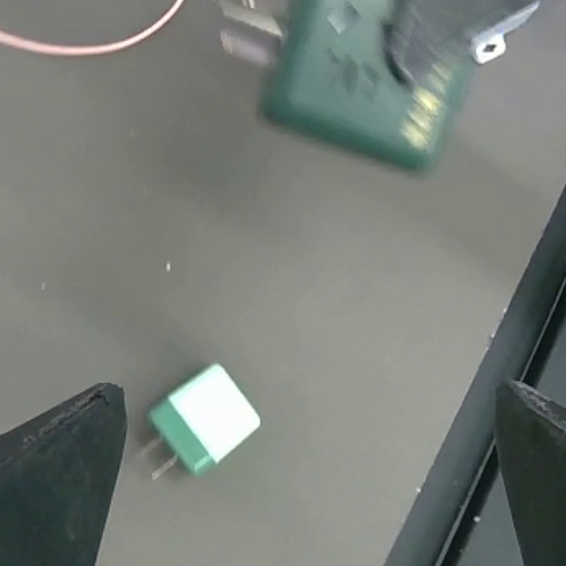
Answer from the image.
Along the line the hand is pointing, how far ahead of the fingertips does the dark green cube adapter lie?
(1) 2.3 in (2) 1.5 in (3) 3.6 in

3

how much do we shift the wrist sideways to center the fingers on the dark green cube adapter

0.3 in right

